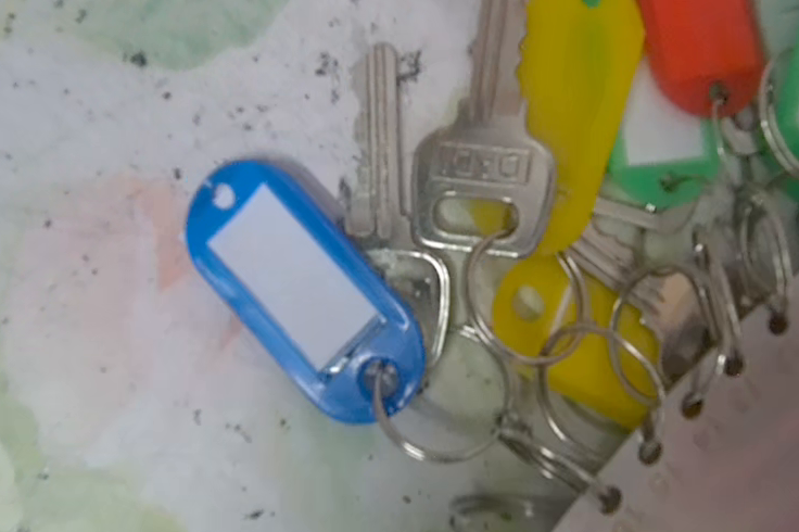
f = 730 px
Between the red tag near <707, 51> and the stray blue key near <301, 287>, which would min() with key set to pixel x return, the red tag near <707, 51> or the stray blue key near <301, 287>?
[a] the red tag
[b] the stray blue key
b
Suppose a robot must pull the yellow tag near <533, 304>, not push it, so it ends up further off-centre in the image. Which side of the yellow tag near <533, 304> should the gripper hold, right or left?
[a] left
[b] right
b
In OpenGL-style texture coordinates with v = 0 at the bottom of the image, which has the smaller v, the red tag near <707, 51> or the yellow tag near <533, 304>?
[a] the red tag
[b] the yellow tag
b
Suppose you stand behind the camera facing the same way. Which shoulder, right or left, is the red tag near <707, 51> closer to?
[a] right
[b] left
a
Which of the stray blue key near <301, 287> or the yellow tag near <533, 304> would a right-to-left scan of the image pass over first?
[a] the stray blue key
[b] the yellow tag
b
